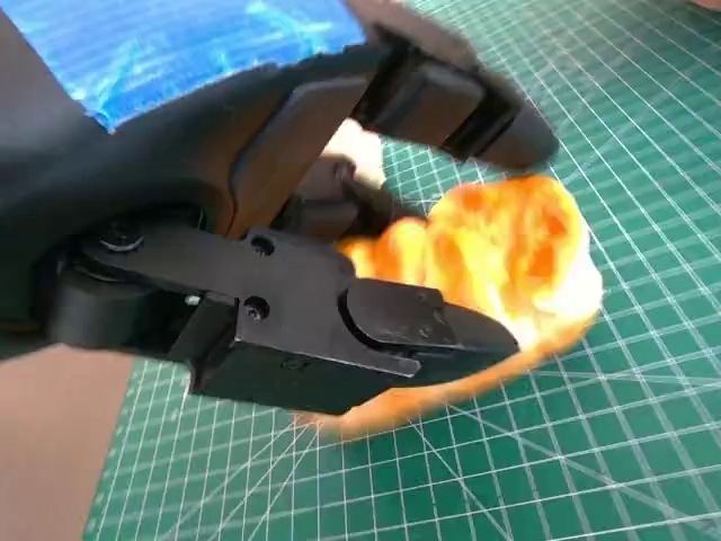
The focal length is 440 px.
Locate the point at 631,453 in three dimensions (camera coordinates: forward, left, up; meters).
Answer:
(0.115, -0.072, -0.048)

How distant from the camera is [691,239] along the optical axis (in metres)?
0.14

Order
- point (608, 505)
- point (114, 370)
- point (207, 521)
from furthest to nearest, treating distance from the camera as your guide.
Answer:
1. point (114, 370)
2. point (207, 521)
3. point (608, 505)

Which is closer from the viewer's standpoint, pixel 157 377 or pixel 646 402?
pixel 646 402

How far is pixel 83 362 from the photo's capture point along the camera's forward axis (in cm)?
24.0

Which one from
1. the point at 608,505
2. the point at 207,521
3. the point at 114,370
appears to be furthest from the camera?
the point at 114,370

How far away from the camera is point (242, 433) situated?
0.555 feet

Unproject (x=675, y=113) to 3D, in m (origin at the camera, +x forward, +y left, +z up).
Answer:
(0.176, -0.128, 0.065)

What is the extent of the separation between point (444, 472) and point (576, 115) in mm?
165

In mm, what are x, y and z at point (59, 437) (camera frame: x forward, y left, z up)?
(211, 145, -80)

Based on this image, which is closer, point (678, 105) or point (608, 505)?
point (608, 505)

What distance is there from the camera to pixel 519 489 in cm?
12.1

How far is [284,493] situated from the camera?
0.486ft

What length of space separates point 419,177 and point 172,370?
150mm

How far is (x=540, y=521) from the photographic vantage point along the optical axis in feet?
0.38

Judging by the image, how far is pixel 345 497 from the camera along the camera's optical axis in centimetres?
13.9

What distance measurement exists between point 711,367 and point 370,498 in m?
0.10

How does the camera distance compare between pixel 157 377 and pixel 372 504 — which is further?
pixel 157 377

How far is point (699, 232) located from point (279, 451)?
0.526 feet

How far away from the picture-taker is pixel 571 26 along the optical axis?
9.62 inches

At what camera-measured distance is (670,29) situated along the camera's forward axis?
0.21m

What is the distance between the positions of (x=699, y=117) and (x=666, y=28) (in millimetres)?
71

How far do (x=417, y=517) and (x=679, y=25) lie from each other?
245 mm
